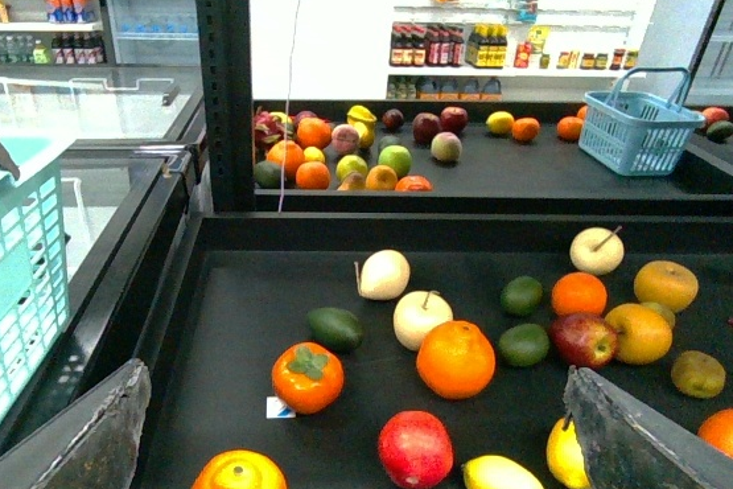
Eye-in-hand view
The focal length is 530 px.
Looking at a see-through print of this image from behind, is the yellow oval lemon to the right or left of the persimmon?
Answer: left
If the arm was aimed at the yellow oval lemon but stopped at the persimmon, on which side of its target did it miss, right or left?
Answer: left
